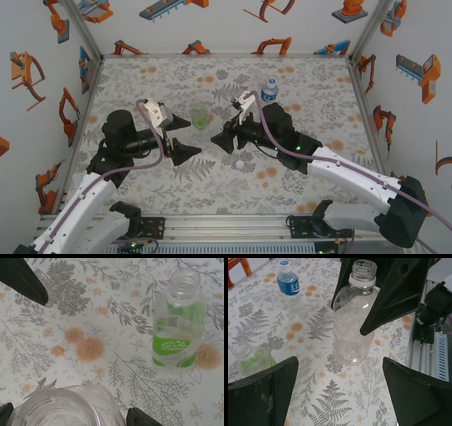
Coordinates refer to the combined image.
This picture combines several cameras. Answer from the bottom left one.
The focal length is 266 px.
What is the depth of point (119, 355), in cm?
41.7
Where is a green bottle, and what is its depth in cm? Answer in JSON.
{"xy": [179, 318], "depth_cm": 28.0}
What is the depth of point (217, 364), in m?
0.37
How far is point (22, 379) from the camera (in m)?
0.44
